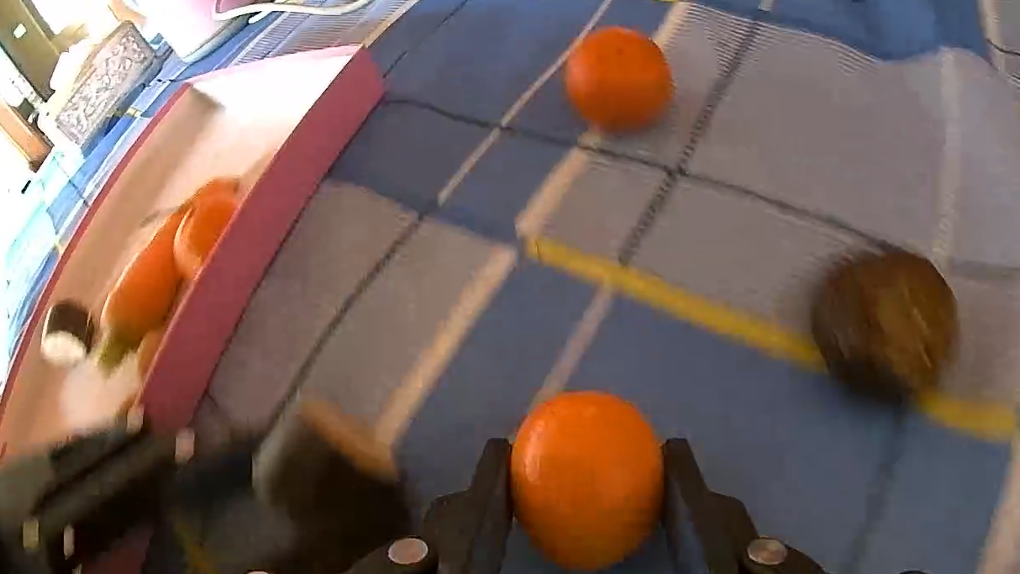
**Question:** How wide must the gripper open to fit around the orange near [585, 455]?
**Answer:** 32 millimetres

